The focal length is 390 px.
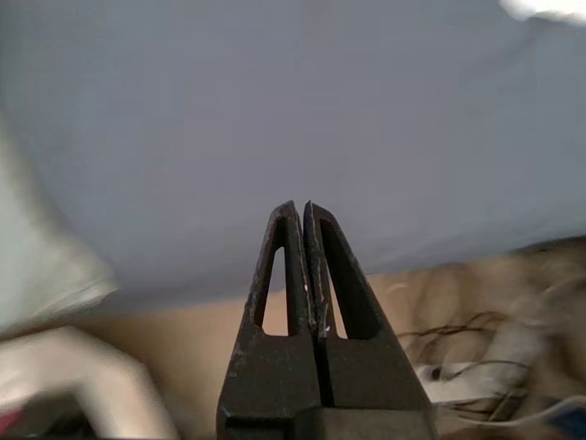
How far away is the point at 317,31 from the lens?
17.14 inches

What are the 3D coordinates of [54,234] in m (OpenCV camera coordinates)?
(-0.236, 0.014, 0.369)

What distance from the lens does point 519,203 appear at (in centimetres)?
47.1

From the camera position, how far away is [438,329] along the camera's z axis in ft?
3.524

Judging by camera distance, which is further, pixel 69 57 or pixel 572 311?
pixel 572 311

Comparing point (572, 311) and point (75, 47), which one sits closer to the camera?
point (75, 47)

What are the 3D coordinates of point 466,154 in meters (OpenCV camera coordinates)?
(0.195, -0.074, 0.459)

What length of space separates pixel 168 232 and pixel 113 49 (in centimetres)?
20.0

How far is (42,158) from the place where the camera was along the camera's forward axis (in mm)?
372

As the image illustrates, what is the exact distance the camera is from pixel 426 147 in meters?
0.450

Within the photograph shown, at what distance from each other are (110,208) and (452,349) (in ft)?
3.212

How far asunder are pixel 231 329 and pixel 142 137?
1.965 ft

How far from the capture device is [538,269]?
107.4cm

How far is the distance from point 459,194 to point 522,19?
0.232 meters

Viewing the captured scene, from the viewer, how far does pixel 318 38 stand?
0.435 metres

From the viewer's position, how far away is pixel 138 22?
40.2 centimetres

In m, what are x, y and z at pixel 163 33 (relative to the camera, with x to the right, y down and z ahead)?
(-0.138, -0.197, 0.405)

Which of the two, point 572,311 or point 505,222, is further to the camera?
point 572,311

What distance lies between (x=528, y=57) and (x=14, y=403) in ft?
3.250

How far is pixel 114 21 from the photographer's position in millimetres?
397
